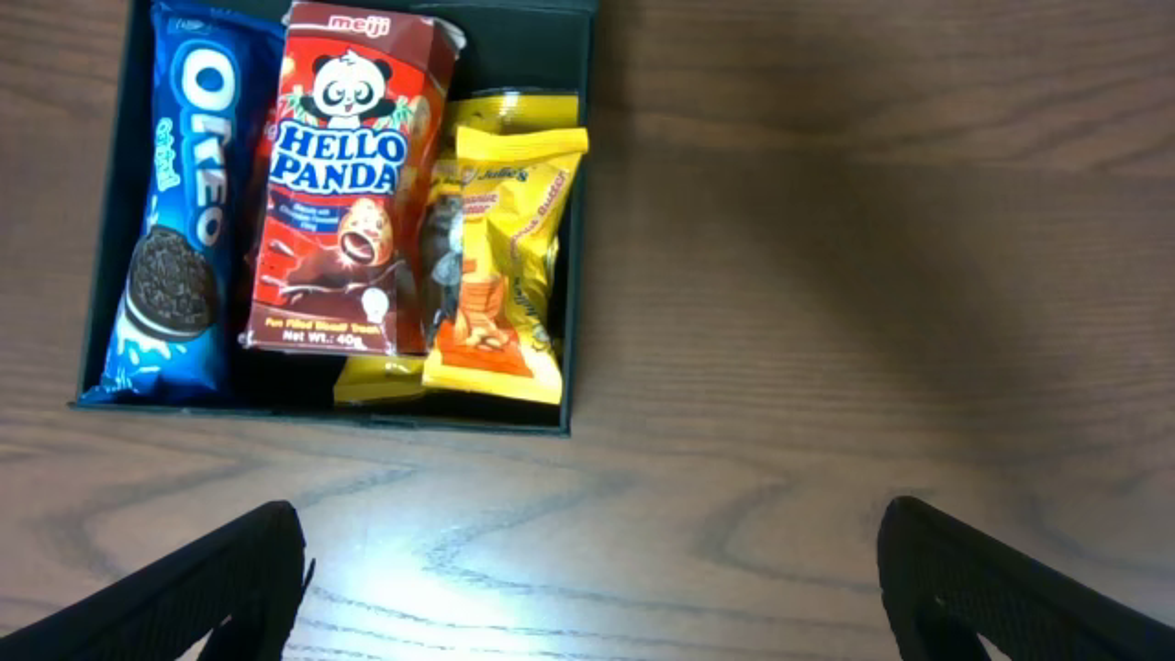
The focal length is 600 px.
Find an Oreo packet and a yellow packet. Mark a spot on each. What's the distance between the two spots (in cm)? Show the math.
Oreo packet: at (217, 46), depth: about 24.9 cm
Yellow packet: at (491, 357), depth: about 24.0 cm
Offset in the image plane: about 17.6 cm
Depth offset = 24.9 - 24.0 = 0.9 cm
Distance = sqrt(offset in the image plane^2 + depth offset^2) = sqrt(17.6^2 + 0.9^2) = 17.6 cm
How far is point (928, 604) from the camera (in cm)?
8.0
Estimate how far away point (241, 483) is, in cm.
31.0
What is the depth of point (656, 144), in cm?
33.2
